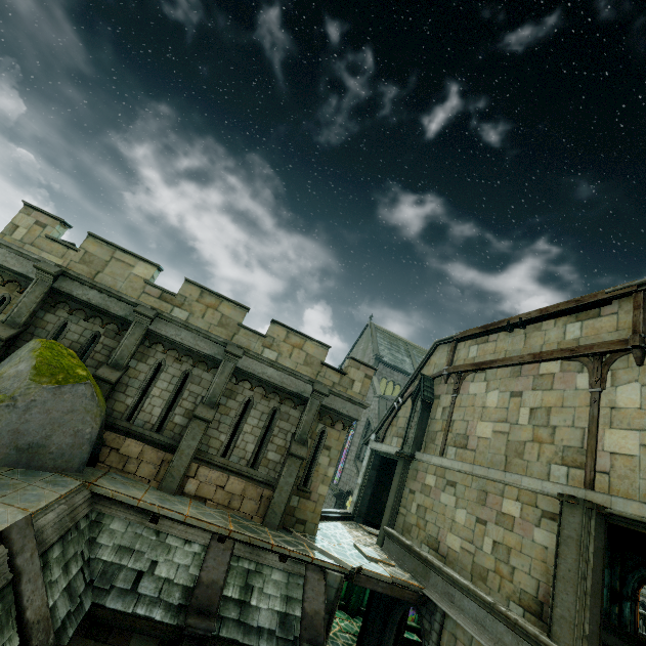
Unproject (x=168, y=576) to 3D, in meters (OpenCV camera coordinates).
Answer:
(-3.81, 6.27, 8.07)

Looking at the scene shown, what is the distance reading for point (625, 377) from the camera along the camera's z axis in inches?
347

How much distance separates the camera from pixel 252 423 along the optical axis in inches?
465

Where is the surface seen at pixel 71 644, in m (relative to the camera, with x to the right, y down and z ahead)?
(-5.59, 7.15, 7.27)

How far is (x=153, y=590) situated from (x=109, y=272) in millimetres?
9430

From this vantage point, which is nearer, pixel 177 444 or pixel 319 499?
pixel 177 444

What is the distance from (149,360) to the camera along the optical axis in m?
11.2

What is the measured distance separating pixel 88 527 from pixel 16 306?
23.2 feet

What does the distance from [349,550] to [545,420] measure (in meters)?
7.90

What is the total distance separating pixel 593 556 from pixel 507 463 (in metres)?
3.50

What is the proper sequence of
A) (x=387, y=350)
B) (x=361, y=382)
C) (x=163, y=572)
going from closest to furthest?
(x=163, y=572), (x=361, y=382), (x=387, y=350)

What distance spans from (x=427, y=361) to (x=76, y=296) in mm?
15928

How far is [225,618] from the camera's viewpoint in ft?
26.2

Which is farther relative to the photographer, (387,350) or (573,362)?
(387,350)

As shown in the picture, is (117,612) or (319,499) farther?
(319,499)

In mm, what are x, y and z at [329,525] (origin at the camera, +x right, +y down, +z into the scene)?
(267, 8766, 14162)

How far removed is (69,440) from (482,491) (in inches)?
489

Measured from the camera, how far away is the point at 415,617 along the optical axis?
18.9m

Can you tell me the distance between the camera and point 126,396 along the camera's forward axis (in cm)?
1076

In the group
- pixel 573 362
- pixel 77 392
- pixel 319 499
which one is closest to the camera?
pixel 77 392

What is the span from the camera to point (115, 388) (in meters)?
10.7

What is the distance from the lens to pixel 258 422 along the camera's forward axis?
11876mm

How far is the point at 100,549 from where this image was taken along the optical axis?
7.86 metres
